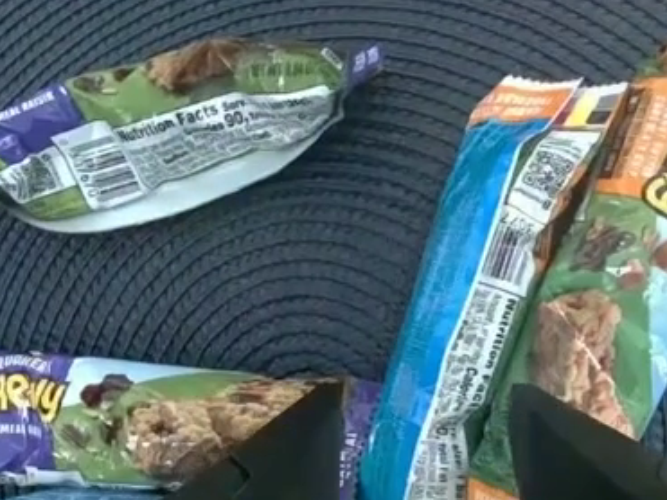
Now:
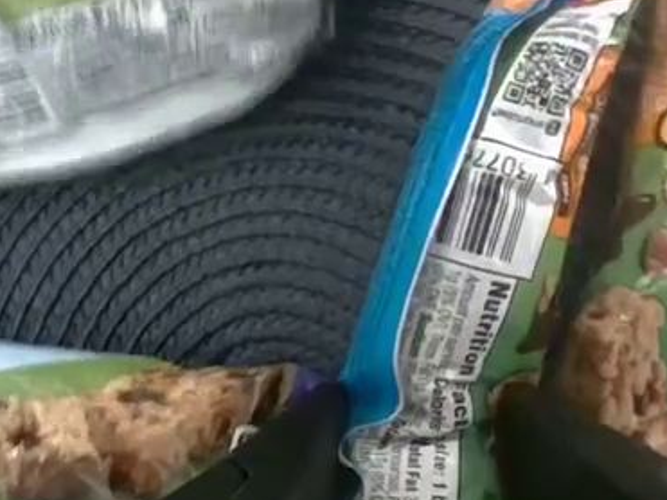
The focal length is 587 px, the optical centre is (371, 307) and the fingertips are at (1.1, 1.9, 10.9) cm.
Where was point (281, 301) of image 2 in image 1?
[308, 324]
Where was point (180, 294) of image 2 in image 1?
[234, 319]
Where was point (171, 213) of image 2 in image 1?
[227, 260]
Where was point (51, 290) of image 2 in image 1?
[137, 317]
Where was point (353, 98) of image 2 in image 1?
[360, 177]
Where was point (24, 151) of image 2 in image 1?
[119, 213]
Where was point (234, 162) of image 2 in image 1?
[273, 224]
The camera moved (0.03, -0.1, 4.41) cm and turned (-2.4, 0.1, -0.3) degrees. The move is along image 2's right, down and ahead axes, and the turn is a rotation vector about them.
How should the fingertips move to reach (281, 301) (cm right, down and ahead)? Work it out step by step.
Match in image 1: (308, 324)
Lens distortion: small
With the camera's turn undone = (308, 324) rotated by (2.4, -0.1, 0.3) degrees = (307, 299)
Parallax in x = 307 − 281 = 26 px
Pixels from centre = 307 − 371 = -64 px
Depth = (focal length × move right − pixels from centre × move ahead) / parallax = (587 × 0.03 − (-64) × 4.41) / 26 = (17.61 − (-282.24)) / 26 = 299.85 / 26 = 11.5 cm
Right of the camera = (x − centre x) × depth / focal length = (281 − 371) × 11.5 / 587 = -1.8 cm
Down from the camera = (y − centre y) × depth / focal length = (301 − 307) × 11.5 / 587 = -0.1 cm
From the fingertips = (right, down, depth) − fingertips = (-1.8, -0.1, 11.5) − (1.1, 1.9, 10.9) = (-2.9, -2.0, 0.6) cm
Between the fingers? maybe
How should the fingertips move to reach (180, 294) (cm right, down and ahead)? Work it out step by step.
Match in image 1: (234, 319)
Lens distortion: small
With the camera's turn undone = (234, 319) rotated by (2.4, -0.1, 0.3) degrees = (233, 294)
Parallax in x = 233 − 180 = 53 px
Pixels from centre = 233 − 371 = -138 px
Depth = (focal length × move right − pixels from centre × move ahead) / parallax = (587 × 0.03 − (-138) × 4.41) / 53 = (17.61 − (-608.58)) / 53 = 626.19 / 53 = 11.8 cm
Right of the camera = (x − centre x) × depth / focal length = (180 − 371) × 11.8 / 587 = -3.8 cm
Down from the camera = (y − centre y) × depth / focal length = (294 − 307) × 11.8 / 587 = -0.3 cm
From the fingertips = (right, down, depth) − fingertips = (-3.8, -0.3, 11.8) − (1.1, 1.9, 10.9) = (-4.9, -2.2, 0.9) cm
Between the fingers? no
